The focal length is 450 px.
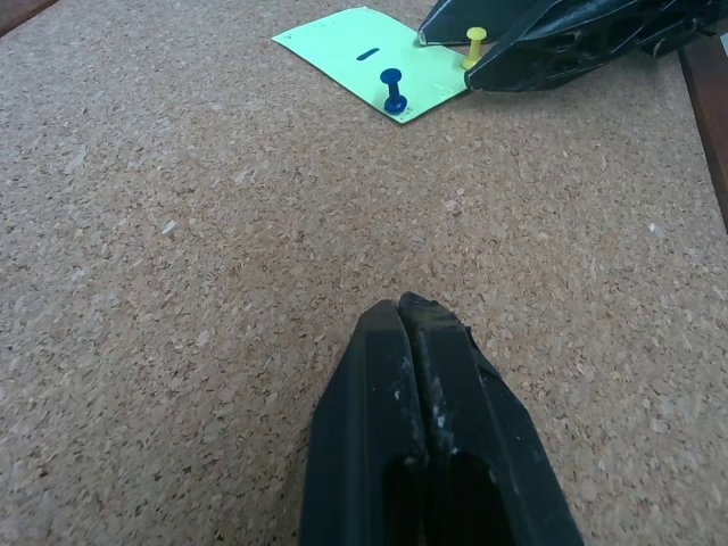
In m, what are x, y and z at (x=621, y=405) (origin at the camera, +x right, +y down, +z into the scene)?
(0.056, 0.028, 0.097)

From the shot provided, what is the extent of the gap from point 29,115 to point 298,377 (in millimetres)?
129

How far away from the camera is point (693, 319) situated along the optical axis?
0.364 ft

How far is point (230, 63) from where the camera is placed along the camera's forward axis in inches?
6.57

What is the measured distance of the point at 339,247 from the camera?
0.12m

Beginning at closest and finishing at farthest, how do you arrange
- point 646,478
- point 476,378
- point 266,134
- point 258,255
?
1. point 476,378
2. point 646,478
3. point 258,255
4. point 266,134

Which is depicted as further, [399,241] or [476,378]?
[399,241]

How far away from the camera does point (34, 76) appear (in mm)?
156

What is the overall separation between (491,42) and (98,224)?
0.526 feet

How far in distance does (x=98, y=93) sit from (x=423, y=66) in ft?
0.39

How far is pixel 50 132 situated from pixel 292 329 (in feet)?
0.35

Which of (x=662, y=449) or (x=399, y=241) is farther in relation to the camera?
(x=399, y=241)

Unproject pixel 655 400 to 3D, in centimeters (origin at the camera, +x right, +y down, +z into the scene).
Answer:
(6.4, 2.8, 9.8)

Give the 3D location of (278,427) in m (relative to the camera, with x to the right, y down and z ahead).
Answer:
(-0.018, 0.031, 0.091)

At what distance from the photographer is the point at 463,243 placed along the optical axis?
0.12 m

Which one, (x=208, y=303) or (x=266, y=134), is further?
(x=266, y=134)

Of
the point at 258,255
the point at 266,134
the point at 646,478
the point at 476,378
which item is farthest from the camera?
the point at 266,134

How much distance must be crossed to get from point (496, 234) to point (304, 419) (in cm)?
7.1

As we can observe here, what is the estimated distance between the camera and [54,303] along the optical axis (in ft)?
0.34

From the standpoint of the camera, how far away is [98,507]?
0.08 metres

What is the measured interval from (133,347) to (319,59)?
0.416ft

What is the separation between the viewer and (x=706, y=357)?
0.10 meters

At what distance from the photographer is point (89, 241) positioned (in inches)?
4.55
